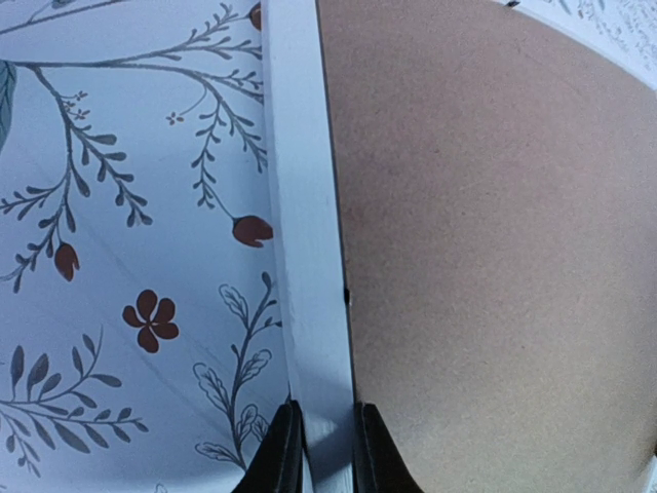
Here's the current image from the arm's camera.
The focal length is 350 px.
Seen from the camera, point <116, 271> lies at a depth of 3.4 inches.
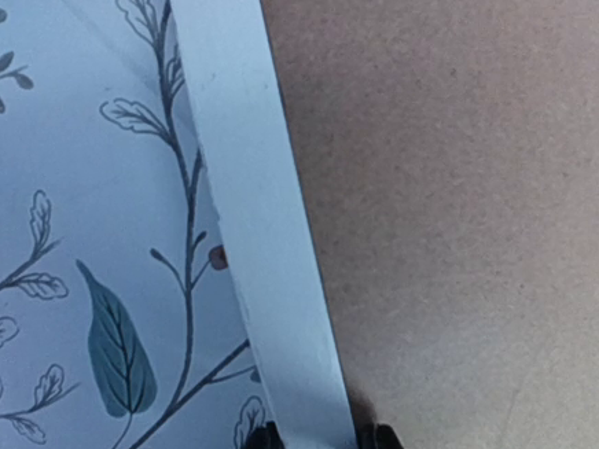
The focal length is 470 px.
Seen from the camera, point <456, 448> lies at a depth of 4.1 inches.
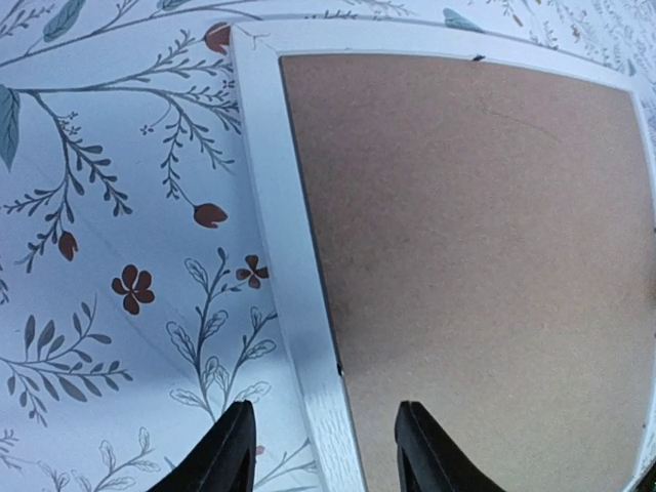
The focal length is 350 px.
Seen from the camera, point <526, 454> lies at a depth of 6.4 inches.
